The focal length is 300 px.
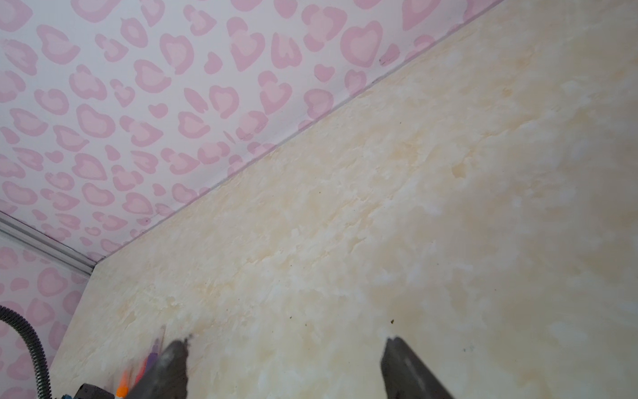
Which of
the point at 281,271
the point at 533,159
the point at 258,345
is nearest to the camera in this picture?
the point at 533,159

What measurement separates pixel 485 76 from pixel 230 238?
439mm

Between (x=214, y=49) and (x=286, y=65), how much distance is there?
0.422ft

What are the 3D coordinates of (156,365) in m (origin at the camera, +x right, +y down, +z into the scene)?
(-0.043, 0.041, 0.077)

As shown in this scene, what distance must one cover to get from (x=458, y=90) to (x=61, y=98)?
26.77 inches

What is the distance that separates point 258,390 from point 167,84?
1.600ft

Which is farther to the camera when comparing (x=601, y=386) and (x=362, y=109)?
(x=362, y=109)

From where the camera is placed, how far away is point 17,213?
666 mm

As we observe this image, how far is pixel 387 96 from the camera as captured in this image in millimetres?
500

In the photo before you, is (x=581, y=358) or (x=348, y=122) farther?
(x=348, y=122)

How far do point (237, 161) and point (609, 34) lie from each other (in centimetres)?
58.2

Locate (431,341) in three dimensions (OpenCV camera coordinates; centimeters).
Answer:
(9.5, 11.5, 28.4)

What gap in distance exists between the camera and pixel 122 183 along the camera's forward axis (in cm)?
65.1

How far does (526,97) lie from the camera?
0.369m

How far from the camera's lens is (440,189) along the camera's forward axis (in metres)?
0.359

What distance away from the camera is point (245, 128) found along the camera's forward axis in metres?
0.605

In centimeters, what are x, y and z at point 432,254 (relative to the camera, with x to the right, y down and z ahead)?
(11.1, 5.1, 32.4)

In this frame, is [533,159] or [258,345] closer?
[533,159]

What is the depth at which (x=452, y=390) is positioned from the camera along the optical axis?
258mm

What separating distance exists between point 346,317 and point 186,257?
0.358 meters

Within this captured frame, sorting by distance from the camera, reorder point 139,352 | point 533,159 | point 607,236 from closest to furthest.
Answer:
1. point 607,236
2. point 533,159
3. point 139,352

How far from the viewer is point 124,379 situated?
45.2 centimetres

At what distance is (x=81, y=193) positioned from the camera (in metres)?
0.655
